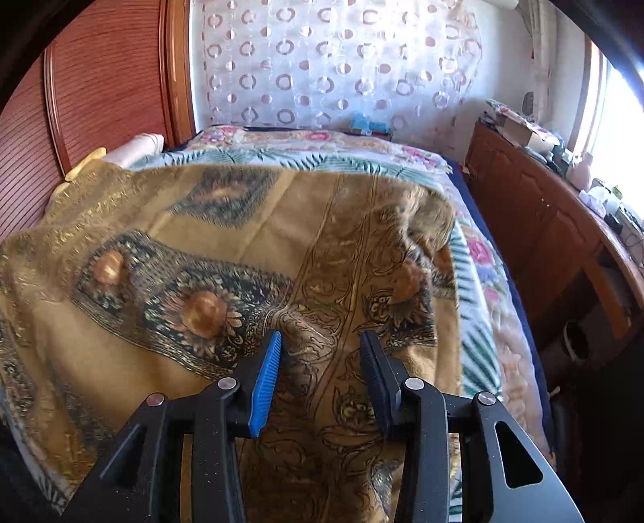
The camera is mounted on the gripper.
quick q: pixel <323, 274> farther from cam than pixel <387, 349>?
1) No
2) Yes
Answer: 2)
Which one is more in the foreground, pixel <223, 235> or pixel <483, 160>?
1) pixel <483, 160>
2) pixel <223, 235>
Answer: 2)
Depth order question: does pixel <473, 337> come after pixel <335, 81> going away from the camera?
1) Yes
2) No
Answer: 2)
what is distance of pixel <201, 78> to the camera
1) 145.5 centimeters
2) 272.7 centimeters
3) 77.6 centimeters
Answer: 1)
Pixel <335, 81> to pixel <323, 274>, how far?
1) 194.2 centimeters
2) 376.6 centimeters
Answer: 1)
Pixel <387, 349> to pixel <223, 235>, how far?
1) 56.7 centimeters
2) 29.8 centimeters
3) 15.6 centimeters
4) 8.2 centimeters
Answer: 3)
